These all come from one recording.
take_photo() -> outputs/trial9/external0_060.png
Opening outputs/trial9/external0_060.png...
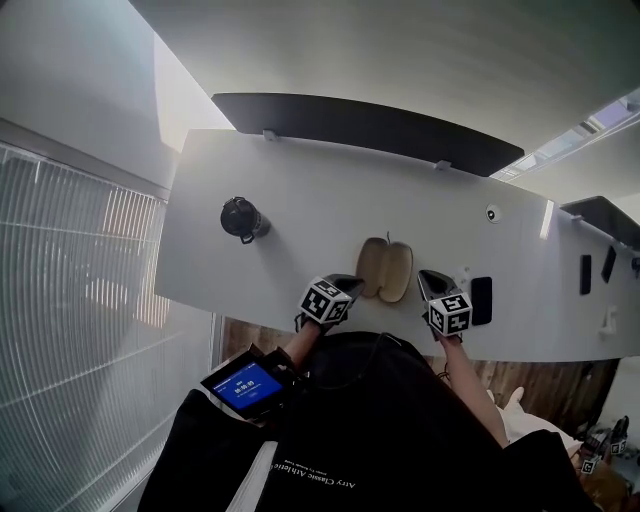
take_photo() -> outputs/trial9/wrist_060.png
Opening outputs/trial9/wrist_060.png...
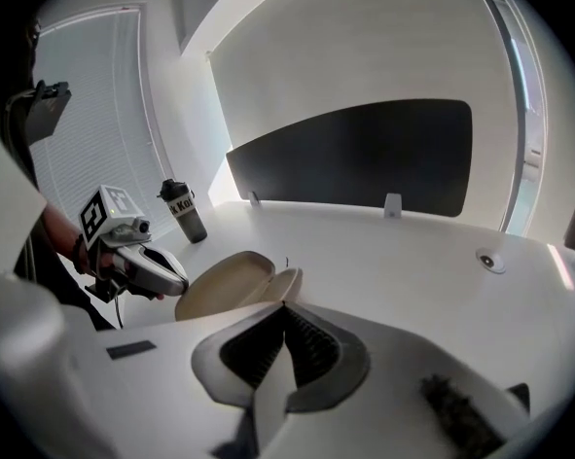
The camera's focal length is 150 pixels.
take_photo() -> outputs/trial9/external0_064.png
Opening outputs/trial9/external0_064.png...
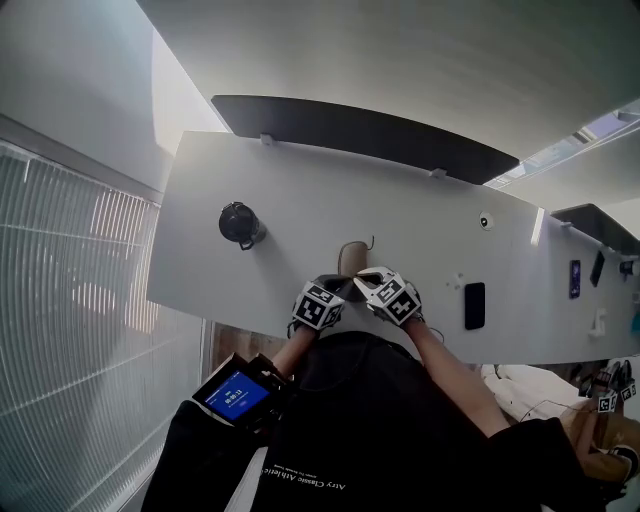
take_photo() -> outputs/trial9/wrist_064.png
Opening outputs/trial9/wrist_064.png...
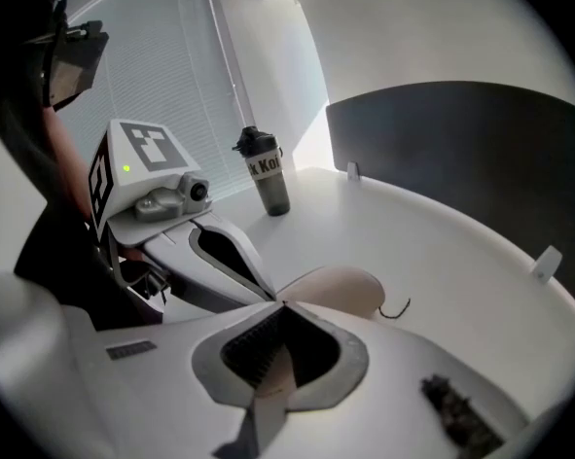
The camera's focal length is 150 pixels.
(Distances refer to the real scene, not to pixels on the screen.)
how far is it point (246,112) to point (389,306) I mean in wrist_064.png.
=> about 82.3 centimeters
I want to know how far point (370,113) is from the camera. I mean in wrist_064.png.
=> about 28.5 centimeters
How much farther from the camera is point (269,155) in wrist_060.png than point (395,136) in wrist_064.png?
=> 20.1 centimeters
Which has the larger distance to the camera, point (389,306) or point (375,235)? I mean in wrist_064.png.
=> point (375,235)
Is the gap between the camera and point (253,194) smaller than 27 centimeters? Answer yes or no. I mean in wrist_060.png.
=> no
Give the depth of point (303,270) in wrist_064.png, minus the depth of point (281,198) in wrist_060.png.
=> -31.3 centimeters
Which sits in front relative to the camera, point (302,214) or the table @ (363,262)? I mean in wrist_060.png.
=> the table @ (363,262)
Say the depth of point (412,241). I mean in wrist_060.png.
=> about 23.4 centimeters
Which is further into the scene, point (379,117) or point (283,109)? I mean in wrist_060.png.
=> point (283,109)
